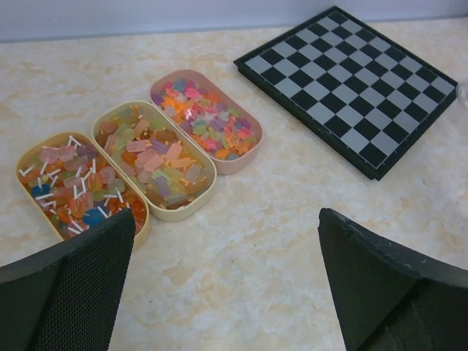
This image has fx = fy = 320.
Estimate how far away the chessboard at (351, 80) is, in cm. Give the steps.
Real size ≈ 31.5 cm
Endpoints: (290, 30), (420, 136)
Size in pixels = sqrt((420 - 290)^2 + (136 - 30)^2) = 168 px
Distance from the camera = focal length * real size / size in pixels = 320 * 31.5 / 168 = 60.0 cm
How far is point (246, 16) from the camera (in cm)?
66.2
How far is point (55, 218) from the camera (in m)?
0.368
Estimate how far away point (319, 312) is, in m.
0.385
